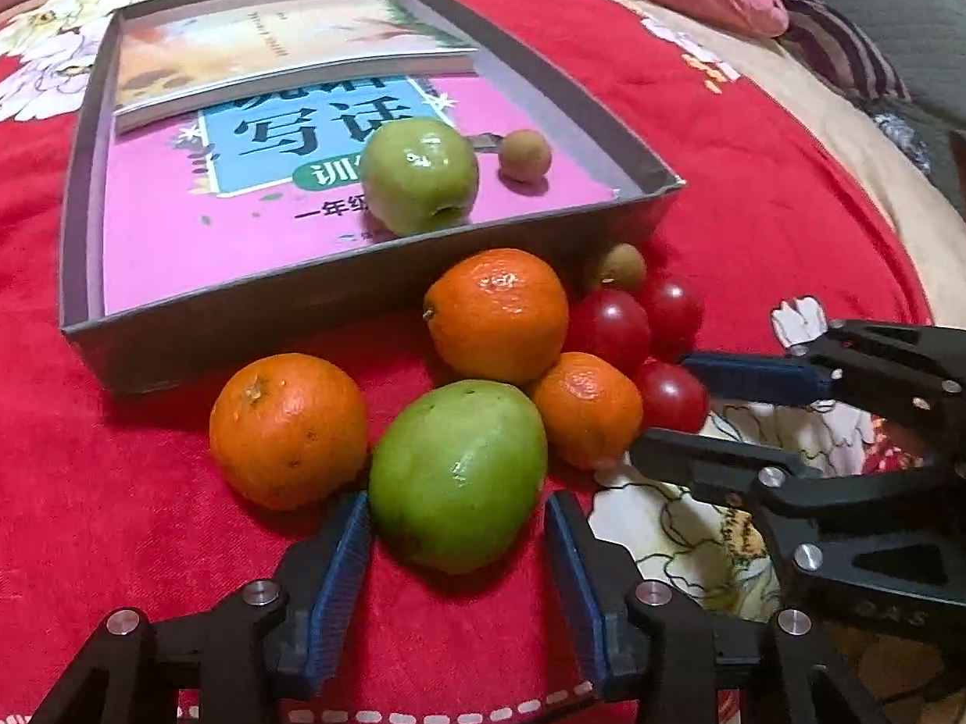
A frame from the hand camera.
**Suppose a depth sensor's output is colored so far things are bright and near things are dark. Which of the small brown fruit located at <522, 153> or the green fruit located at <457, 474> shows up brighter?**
the small brown fruit

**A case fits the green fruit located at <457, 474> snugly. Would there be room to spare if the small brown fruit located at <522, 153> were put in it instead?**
yes

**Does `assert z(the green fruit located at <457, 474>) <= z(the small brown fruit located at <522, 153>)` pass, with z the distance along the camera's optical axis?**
yes

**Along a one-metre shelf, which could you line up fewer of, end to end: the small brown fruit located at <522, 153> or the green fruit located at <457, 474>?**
the green fruit

